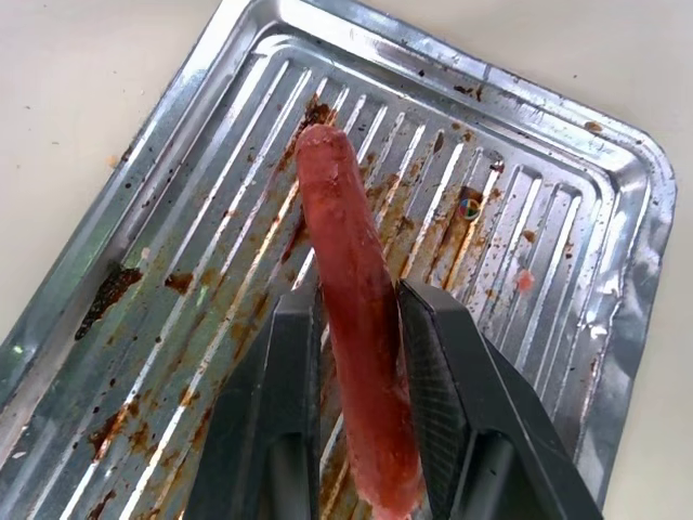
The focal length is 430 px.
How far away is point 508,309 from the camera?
0.409ft

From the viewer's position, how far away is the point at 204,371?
0.12 meters

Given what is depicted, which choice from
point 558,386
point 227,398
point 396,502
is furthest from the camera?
point 558,386

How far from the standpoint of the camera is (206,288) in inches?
4.78

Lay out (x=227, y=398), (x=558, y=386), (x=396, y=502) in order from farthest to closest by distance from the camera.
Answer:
(x=558, y=386) > (x=396, y=502) > (x=227, y=398)

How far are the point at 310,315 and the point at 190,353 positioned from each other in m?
0.06

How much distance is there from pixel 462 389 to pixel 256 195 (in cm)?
8.7

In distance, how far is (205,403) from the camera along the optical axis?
0.381 feet

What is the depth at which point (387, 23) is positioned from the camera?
0.13 meters

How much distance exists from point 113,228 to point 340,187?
64mm

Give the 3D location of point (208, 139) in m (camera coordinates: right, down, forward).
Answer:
(-0.040, -0.036, 0.127)

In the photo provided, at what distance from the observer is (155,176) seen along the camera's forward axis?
0.394 feet

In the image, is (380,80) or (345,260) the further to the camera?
(380,80)

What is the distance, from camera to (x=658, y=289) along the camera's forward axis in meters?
0.13

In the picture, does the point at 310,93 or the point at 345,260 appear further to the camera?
the point at 310,93

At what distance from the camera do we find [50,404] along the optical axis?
11.2 centimetres

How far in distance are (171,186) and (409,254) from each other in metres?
0.07

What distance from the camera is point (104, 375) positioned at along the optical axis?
11.5cm

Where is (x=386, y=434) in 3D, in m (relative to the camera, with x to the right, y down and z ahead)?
(0.009, 0.036, 0.087)

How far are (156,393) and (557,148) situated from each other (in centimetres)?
13.9

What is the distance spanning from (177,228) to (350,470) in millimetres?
82

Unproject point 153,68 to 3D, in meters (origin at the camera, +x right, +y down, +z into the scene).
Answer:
(-0.061, -0.062, 0.137)
